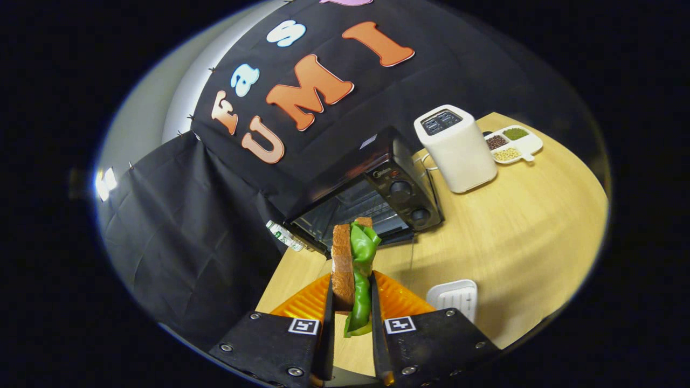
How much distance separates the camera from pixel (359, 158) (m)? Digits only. 0.339
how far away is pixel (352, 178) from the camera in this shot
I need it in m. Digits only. 0.283
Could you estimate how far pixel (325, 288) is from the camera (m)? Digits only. 0.110
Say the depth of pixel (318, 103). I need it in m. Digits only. 0.612
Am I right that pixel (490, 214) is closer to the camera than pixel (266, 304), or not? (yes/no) yes
